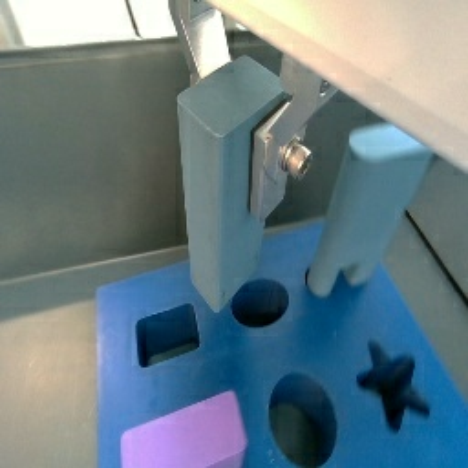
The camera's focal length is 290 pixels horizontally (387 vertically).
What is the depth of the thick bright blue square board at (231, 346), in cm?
20.7
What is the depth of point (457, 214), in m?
0.299
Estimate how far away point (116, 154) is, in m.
0.255
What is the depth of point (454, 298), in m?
0.284
